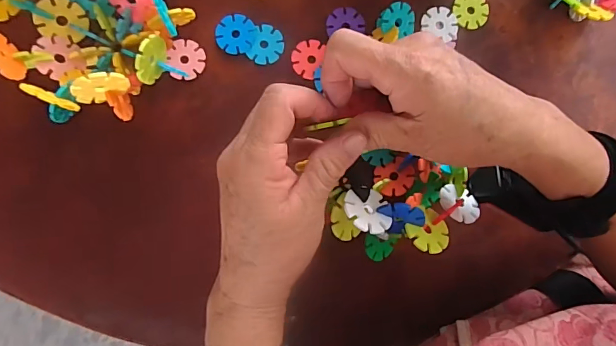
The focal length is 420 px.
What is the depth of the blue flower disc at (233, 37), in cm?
33.8
